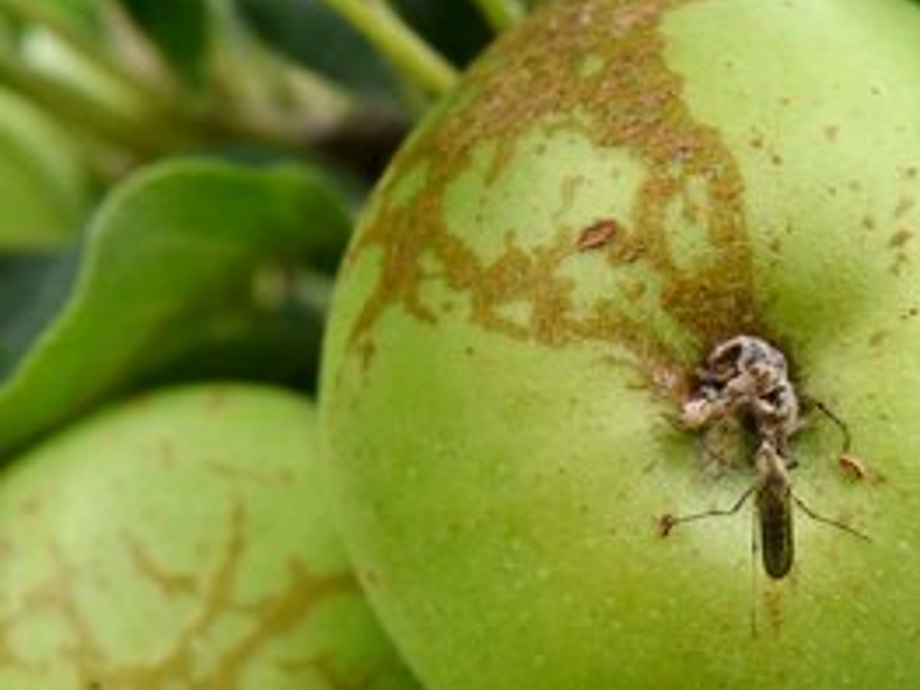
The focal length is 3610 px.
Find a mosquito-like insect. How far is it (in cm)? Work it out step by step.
Position in the image: (771, 425)
Opposite edges: (732, 337), (785, 576)
Size in the image = √((785 − 732)² + (576 − 337)²) = 245 px
Real size ≈ 1.5 cm
Distance from the camera = focal length × real size / size in the image = 3610 × 1.5 / 245 = 22.1 cm
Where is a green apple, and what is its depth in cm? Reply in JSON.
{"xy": [610, 337], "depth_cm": 22.5}
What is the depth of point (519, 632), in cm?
22.7
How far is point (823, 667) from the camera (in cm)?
22.6
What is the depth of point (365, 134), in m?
0.324
